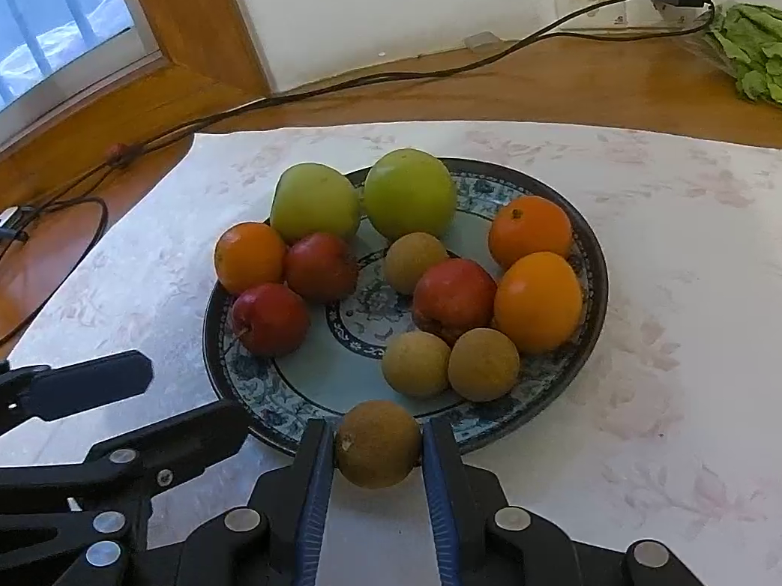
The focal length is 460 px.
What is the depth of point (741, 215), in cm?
19.1
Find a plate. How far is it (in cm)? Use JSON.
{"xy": [594, 291], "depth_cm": 16.5}
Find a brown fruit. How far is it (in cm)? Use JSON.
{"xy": [378, 444], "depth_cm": 11.4}
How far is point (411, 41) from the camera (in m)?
0.440
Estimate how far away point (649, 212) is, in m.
0.210
